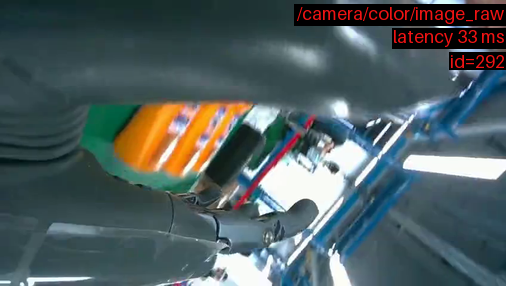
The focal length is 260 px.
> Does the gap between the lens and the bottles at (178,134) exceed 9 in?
Yes.
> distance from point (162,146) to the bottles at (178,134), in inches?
1.3 in.
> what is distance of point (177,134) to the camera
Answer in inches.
16.4 in.
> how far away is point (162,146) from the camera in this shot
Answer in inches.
15.9 in.
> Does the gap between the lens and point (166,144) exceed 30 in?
No.
